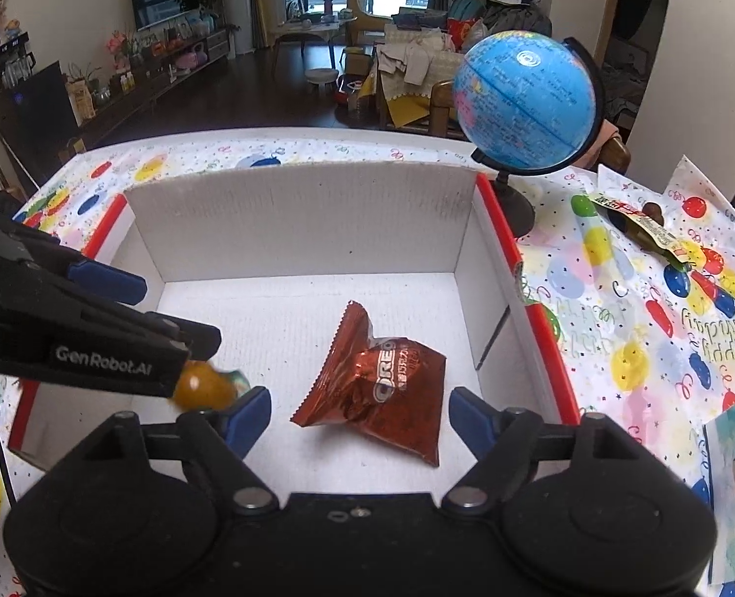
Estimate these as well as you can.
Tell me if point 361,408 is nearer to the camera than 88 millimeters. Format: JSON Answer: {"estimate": false}
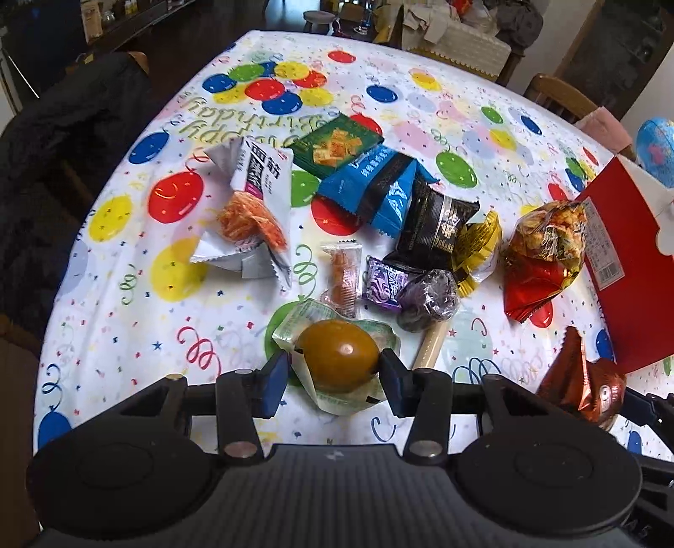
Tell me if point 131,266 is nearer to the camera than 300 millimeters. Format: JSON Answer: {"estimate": true}
